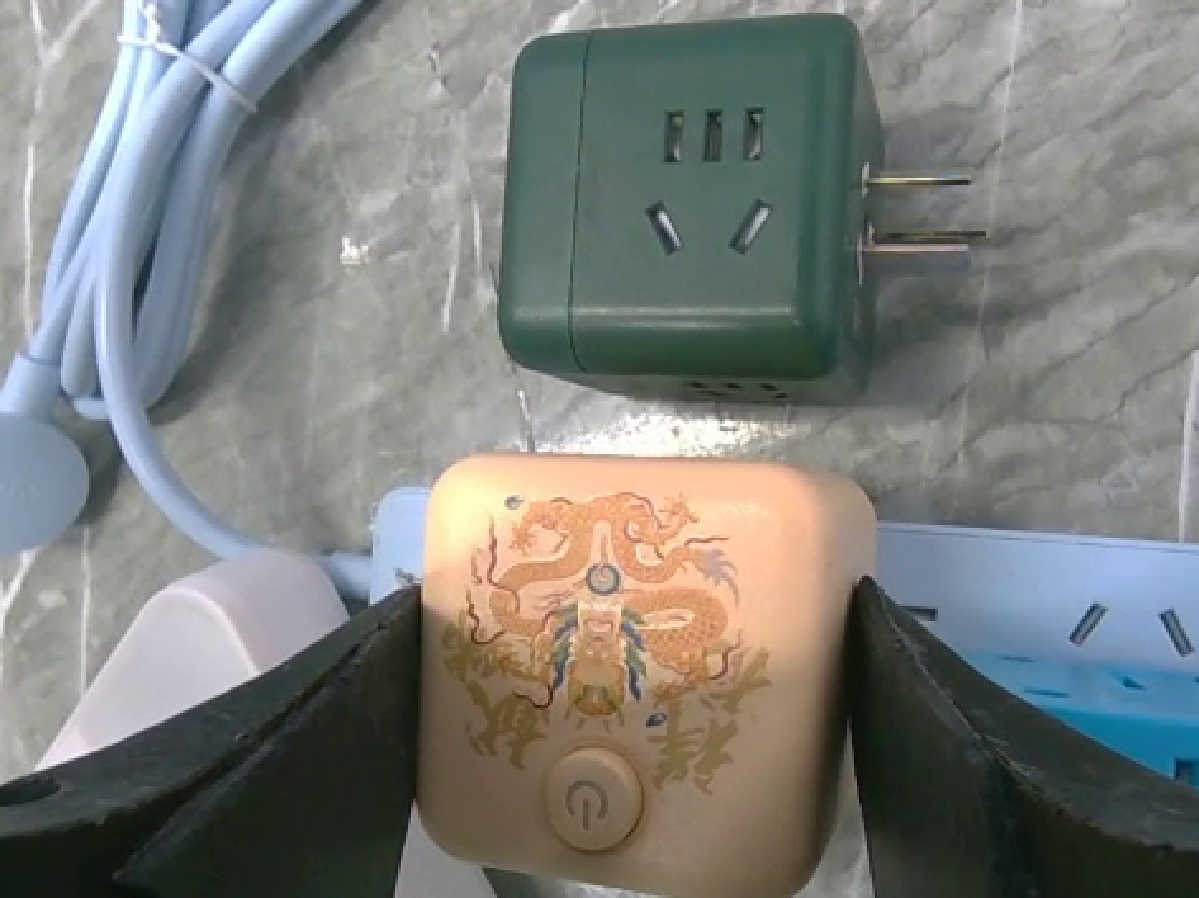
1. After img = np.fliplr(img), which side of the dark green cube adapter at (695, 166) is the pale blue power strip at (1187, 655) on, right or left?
left
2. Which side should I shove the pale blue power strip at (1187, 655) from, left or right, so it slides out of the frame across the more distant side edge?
right
